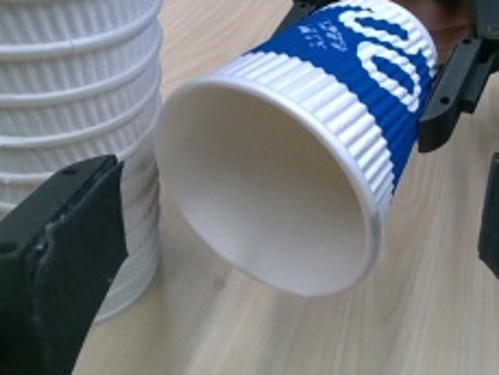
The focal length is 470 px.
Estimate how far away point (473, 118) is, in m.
0.389
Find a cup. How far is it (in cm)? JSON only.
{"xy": [286, 131], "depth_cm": 12.7}
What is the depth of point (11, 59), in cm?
11.9
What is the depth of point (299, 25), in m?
0.155
